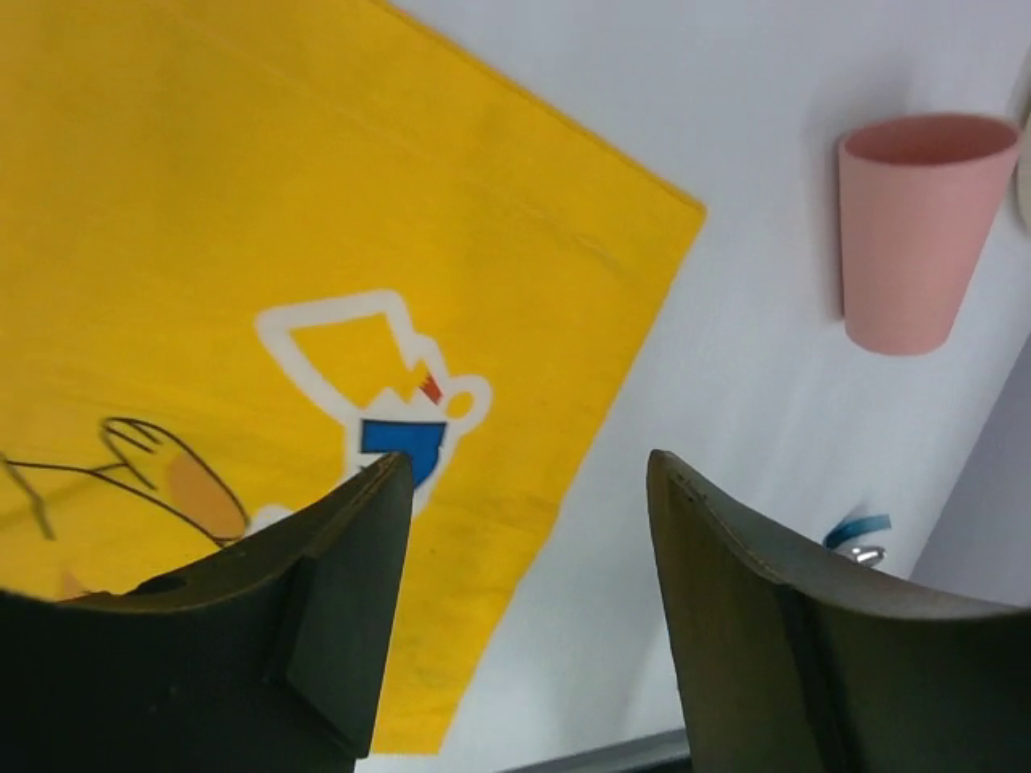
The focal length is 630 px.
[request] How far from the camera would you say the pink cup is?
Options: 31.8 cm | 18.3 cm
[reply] 31.8 cm
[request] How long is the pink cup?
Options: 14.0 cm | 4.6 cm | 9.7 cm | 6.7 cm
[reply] 14.0 cm
